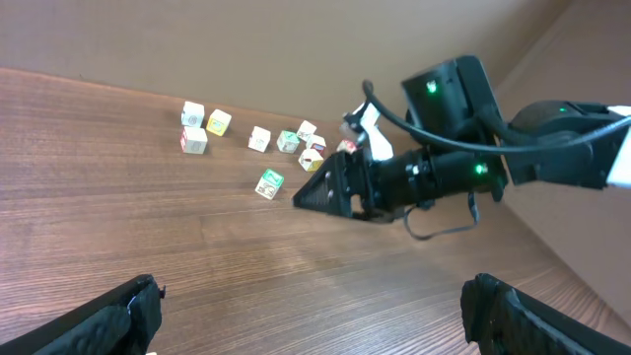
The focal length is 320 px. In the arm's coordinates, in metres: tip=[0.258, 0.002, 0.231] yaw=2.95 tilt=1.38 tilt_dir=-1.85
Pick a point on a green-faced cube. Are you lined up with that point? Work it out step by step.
Green-faced cube: at (270, 181)
Going straight down, the gripper lands: below the picture
Error right in the picture ≈ 0.034 m
Error up in the picture ≈ 0.323 m
Picture right, in the arm's axes = (cos(yaw), sin(yaw)) = (cos(2.95), sin(2.95)) = (-0.982, 0.190)
Picture up, in the arm's axes = (-sin(yaw), cos(yaw)) = (-0.190, -0.982)
Move = error right · picture right + error up · picture up = 0.034 · (-0.982, 0.190) + 0.323 · (-0.190, -0.982) = (-0.095, -0.311) m
Goal = tip + move = (0.258, 0.002) + (-0.095, -0.311) = (0.163, -0.309) m
Distance to move = √((-0.095)² + (-0.311)²) = 0.325 m
Lined up (within 0.02 m)? 0.325 ≥ 0.02, so no
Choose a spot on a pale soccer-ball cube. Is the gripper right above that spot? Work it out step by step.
Pale soccer-ball cube: at (193, 139)
Going straight down, the gripper lands: below the picture
Error right in the picture ≈ -0.092 m
Error up in the picture ≈ 0.354 m
Picture right, in the arm's axes = (cos(yaw), sin(yaw)) = (cos(2.95), sin(2.95)) = (-0.982, 0.190)
Picture up, in the arm's axes = (-sin(yaw), cos(yaw)) = (-0.190, -0.982)
Move = error right · picture right + error up · picture up = -0.092 · (-0.982, 0.190) + 0.354 · (-0.190, -0.982) = (0.023, -0.365) m
Goal = tip + move = (0.258, 0.002) + (0.023, -0.365) = (0.281, -0.363) m
Distance to move = √(0.023² + (-0.365)²) = 0.366 m
Lined up (within 0.02 m)? 0.366 ≥ 0.02, so no
